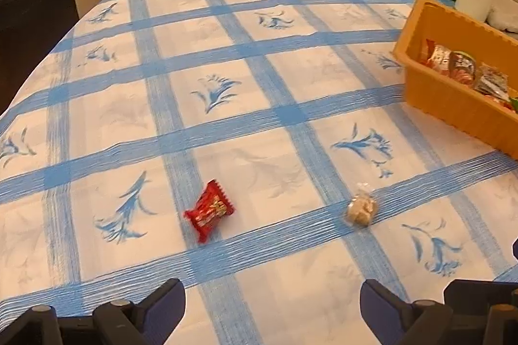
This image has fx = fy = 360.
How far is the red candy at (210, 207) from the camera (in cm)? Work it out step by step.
True size ≈ 3.4 cm
Opposite edges: (193, 226), (224, 193)
Apparent size = sqrt((224 - 193)^2 + (226 - 193)^2) = 45 px
Depth = focal length * true size / apparent size = 360 * 3.4 / 45 = 27.2 cm
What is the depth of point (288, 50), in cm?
41.0
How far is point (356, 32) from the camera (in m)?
0.454
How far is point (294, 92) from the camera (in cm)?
36.6
